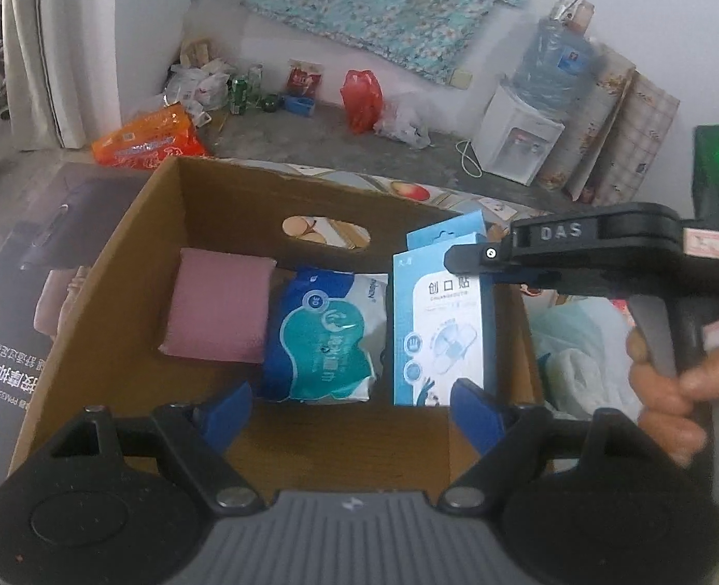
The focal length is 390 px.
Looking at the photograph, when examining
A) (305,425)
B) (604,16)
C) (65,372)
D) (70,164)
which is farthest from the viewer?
(604,16)

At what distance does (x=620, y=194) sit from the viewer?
1.544m

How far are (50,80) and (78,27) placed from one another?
20.1 centimetres

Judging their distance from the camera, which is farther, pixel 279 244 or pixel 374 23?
pixel 374 23

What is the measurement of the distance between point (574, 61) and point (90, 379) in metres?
1.671

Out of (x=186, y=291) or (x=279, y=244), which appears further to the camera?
(x=279, y=244)

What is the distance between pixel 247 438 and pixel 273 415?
0.027 meters

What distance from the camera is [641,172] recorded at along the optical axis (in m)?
1.439

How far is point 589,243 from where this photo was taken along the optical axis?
5.05 inches

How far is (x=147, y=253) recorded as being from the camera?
236mm

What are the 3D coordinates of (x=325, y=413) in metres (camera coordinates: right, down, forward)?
(-0.025, 0.092, 0.287)

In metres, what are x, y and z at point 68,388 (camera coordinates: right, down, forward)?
(-0.141, 0.046, 0.146)

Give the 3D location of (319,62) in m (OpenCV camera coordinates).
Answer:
(-0.168, -0.979, 1.452)

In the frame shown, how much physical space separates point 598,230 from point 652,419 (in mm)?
95

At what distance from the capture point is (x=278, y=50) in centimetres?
140.5

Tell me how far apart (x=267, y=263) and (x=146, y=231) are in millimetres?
109

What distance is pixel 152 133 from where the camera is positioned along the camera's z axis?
1.092 meters

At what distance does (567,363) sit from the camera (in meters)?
0.266

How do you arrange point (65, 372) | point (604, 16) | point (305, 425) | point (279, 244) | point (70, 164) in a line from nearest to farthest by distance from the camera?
point (65, 372) < point (305, 425) < point (279, 244) < point (70, 164) < point (604, 16)

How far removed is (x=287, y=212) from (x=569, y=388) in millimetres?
266

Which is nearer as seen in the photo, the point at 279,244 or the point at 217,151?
the point at 279,244

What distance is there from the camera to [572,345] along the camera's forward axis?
0.273 metres

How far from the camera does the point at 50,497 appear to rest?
0.152 feet
